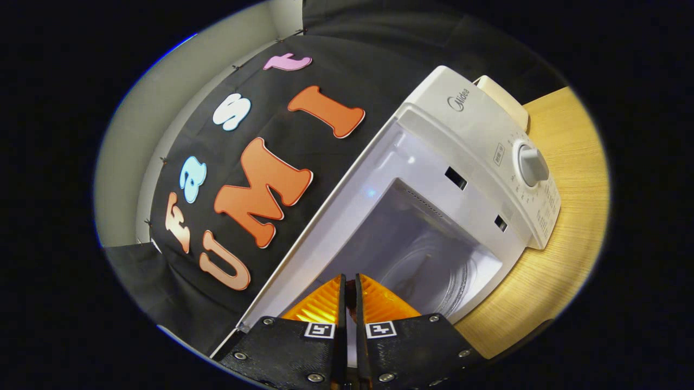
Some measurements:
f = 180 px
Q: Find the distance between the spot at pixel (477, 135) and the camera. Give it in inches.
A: Roughly 3.3 inches
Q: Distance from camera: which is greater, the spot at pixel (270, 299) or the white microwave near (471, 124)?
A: The spot at pixel (270, 299)
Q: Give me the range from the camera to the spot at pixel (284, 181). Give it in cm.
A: Roughly 58.3 centimetres
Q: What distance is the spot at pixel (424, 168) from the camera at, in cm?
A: Roughly 11.3 centimetres
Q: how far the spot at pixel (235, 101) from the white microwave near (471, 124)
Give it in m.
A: Roughly 0.947 metres
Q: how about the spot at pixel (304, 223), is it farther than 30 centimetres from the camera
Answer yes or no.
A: Yes
